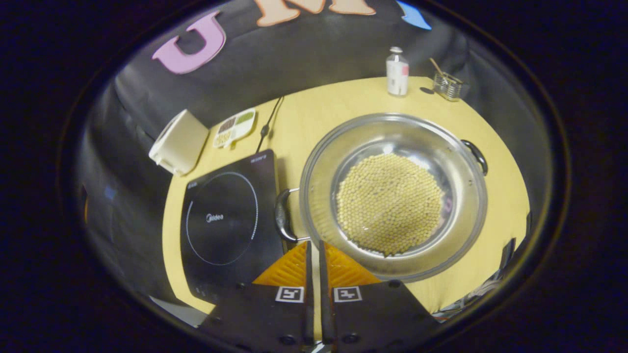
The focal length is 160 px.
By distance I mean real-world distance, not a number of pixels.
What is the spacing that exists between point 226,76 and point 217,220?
0.513 m

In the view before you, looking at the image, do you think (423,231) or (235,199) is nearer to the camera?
(423,231)

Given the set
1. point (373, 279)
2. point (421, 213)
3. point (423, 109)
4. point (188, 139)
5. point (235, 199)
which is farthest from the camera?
point (188, 139)

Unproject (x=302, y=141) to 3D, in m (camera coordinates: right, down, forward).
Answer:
(-0.028, -0.103, 0.359)

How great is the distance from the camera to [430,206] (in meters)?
0.206

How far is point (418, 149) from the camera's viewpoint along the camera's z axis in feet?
0.781

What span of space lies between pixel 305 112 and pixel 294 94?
0.166 meters

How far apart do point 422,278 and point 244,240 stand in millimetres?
250

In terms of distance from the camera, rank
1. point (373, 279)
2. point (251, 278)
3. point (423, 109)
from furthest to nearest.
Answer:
point (423, 109) → point (251, 278) → point (373, 279)

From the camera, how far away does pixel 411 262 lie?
0.156m

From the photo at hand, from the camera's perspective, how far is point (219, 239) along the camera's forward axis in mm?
220

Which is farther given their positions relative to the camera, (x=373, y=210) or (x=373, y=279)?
(x=373, y=210)

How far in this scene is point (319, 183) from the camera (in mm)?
236

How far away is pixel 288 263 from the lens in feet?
0.342

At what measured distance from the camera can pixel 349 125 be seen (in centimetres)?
24.1

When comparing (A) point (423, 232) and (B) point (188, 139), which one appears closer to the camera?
(A) point (423, 232)

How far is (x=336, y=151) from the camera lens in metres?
0.254

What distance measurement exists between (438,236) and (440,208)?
0.054 meters

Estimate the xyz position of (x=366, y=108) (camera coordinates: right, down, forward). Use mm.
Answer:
(140, -222, 369)

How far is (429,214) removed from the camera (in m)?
0.200

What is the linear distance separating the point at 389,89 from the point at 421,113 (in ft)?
0.416

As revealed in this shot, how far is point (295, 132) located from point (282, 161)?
0.334 feet

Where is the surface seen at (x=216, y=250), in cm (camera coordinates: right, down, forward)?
(-17.2, 13.9, 21.0)
